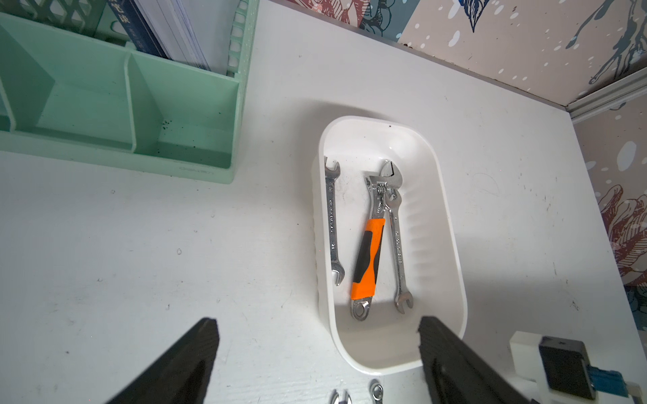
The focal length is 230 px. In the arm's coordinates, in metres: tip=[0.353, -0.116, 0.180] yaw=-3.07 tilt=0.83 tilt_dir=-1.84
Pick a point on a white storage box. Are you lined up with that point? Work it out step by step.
White storage box: pixel (378, 342)
Spot straight below the gripper: (265, 293)
Gap right in the image ~ 0.119 m
Gap up in the image ~ -0.048 m
Image right, in the arm's axes = (cos(yaw), sin(yaw)) = (cos(-3.07), sin(-3.07)) = (-0.997, -0.072)
Image up, in the arm's axes = (-sin(yaw), cos(yaw)) = (0.072, -0.997)
Move = gap right * image right + gap up * image up = 0.119 * (-0.997, -0.072) + (-0.048) * (0.072, -0.997) = (-0.122, 0.039) m
New position = tip + move = (0.353, -0.116) + (-0.122, 0.039) = (0.231, -0.077) m
Length of the move = sqrt((-0.122)**2 + 0.039**2) = 0.128 m
Lined up (within 0.02 m)? 0.128 >= 0.02, so no
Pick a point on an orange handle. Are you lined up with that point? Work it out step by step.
Orange handle: pixel (365, 276)
Spot straight below the gripper: (265, 293)
Gap right in the image ~ 0.115 m
Gap up in the image ~ 0.016 m
Image right, in the arm's axes = (cos(yaw), sin(yaw)) = (cos(-3.07), sin(-3.07)) = (-0.997, -0.072)
Image up, in the arm's axes = (-sin(yaw), cos(yaw)) = (0.072, -0.997)
Move = gap right * image right + gap up * image up = 0.115 * (-0.997, -0.072) + 0.016 * (0.072, -0.997) = (-0.114, -0.024) m
New position = tip + move = (0.353, -0.116) + (-0.114, -0.024) = (0.239, -0.140) m
Length of the move = sqrt((-0.114)**2 + (-0.024)**2) = 0.116 m
Lined up (within 0.02 m)? 0.116 >= 0.02, so no
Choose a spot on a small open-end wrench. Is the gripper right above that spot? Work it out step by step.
Small open-end wrench: pixel (331, 173)
Spot straight below the gripper: (265, 293)
Gap right in the image ~ 0.077 m
Gap up in the image ~ 0.142 m
Image right, in the arm's axes = (cos(yaw), sin(yaw)) = (cos(-3.07), sin(-3.07)) = (-0.997, -0.072)
Image up, in the arm's axes = (-sin(yaw), cos(yaw)) = (0.072, -0.997)
Move = gap right * image right + gap up * image up = 0.077 * (-0.997, -0.072) + 0.142 * (0.072, -0.997) = (-0.067, -0.147) m
New position = tip + move = (0.353, -0.116) + (-0.067, -0.147) = (0.286, -0.263) m
Length of the move = sqrt((-0.067)**2 + (-0.147)**2) = 0.162 m
Lined up (within 0.02 m)? 0.162 >= 0.02, so no
